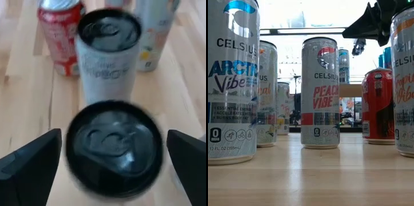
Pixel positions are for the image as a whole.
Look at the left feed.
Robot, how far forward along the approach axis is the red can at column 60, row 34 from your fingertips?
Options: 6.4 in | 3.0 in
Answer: 6.4 in
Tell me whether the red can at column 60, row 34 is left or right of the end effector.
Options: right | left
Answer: left
